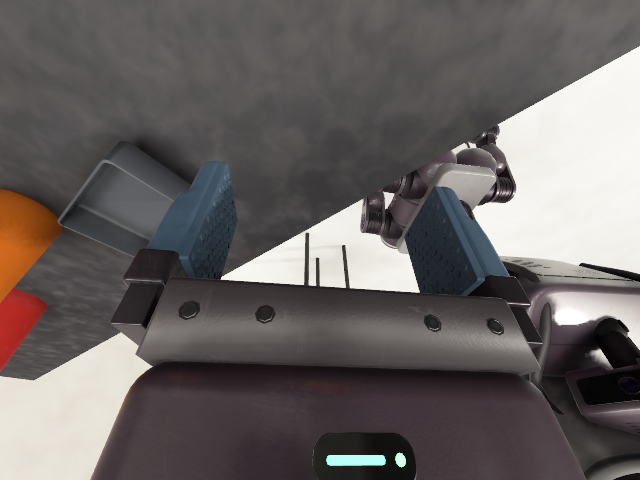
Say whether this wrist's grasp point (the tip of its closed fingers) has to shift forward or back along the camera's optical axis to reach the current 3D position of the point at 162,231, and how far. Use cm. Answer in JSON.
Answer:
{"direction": "back", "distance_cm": 4.9}

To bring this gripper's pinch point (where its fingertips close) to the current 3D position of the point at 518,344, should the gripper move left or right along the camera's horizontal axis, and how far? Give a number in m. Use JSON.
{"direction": "right", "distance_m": 0.047}

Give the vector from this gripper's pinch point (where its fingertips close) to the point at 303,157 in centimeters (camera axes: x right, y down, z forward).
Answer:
(-2.9, -10.6, 25.2)

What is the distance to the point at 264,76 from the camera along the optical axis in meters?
0.300

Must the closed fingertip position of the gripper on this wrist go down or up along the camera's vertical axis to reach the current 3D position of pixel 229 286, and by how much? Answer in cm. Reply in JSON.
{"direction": "down", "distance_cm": 3.0}

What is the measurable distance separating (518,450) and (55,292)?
97.3 cm

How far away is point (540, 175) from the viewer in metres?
1.518

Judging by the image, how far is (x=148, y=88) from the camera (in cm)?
30.7

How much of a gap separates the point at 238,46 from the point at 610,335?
68.4cm

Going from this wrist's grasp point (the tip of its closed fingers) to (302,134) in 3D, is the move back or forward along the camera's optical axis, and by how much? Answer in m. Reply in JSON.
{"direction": "forward", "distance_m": 0.225}

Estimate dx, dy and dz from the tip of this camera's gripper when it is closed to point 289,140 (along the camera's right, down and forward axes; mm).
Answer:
(-48, -124, 231)

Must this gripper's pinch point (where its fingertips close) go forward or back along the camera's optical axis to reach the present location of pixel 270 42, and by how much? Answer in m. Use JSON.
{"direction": "forward", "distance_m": 0.145}

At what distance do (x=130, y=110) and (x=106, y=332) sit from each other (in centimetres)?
90.2

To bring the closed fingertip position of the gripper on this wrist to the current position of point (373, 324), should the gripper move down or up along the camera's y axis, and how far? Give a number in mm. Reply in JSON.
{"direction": "down", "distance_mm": 39}

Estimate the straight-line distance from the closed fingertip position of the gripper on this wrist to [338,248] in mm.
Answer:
1895

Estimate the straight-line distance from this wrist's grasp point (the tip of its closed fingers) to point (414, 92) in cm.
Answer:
27.4

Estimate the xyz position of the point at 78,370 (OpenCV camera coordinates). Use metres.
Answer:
(-2.658, 1.436, 2.790)

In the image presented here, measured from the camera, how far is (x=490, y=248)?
0.317ft

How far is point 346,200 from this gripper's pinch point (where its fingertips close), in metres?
0.325

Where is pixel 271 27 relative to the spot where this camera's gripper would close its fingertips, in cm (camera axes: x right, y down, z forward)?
(-5.5, -20.5, 13.6)
